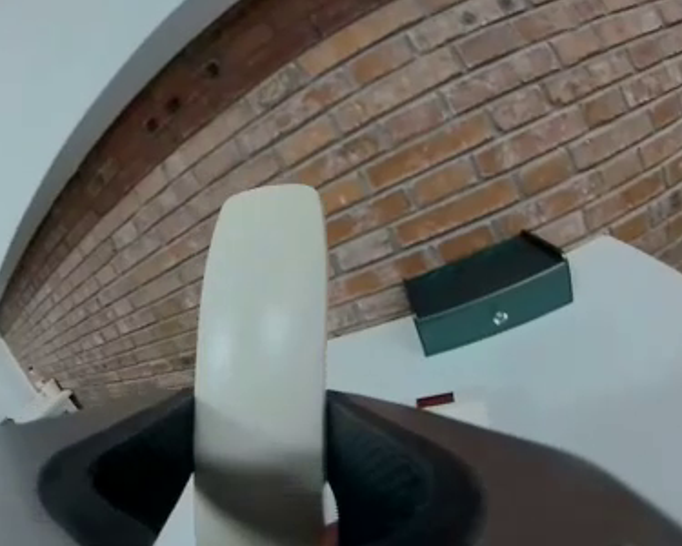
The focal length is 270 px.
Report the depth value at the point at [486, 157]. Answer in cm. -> About 45.8cm from the camera.
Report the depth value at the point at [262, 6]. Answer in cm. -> About 37.3cm from the camera.
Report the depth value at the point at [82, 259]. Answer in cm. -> About 63.9cm from the camera.
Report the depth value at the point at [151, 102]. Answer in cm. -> About 44.8cm from the camera.
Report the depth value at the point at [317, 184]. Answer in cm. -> About 50.1cm from the camera.
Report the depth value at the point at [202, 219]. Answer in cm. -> About 54.8cm from the camera.
